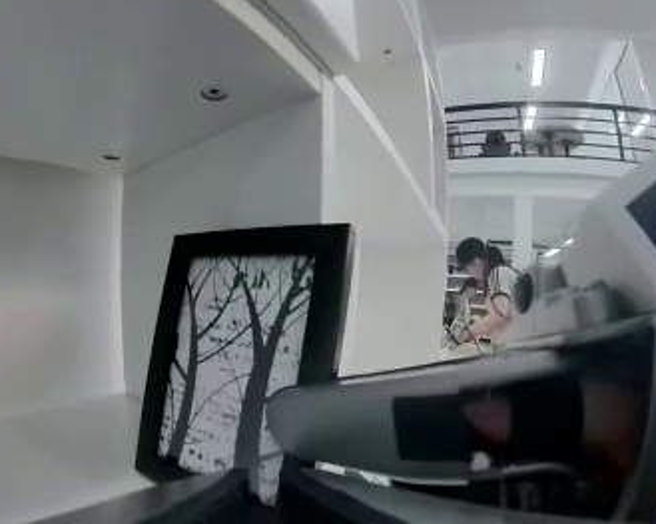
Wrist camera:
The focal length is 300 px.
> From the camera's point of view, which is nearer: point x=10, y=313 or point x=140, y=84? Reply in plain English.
Looking at point x=10, y=313 and point x=140, y=84, what sits nearer the lens is point x=140, y=84.
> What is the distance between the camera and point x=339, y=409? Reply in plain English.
Point x=339, y=409 has a depth from the camera of 9.3 centimeters.
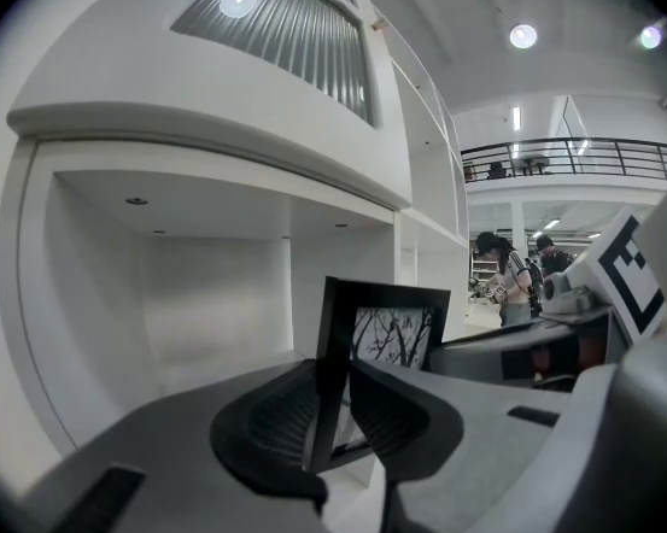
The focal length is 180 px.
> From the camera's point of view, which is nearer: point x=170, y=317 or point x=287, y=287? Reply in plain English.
Looking at point x=170, y=317 and point x=287, y=287, what sits nearer the lens is point x=170, y=317.
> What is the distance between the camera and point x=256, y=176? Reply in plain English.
Point x=256, y=176 has a depth from the camera of 9.3 centimeters.
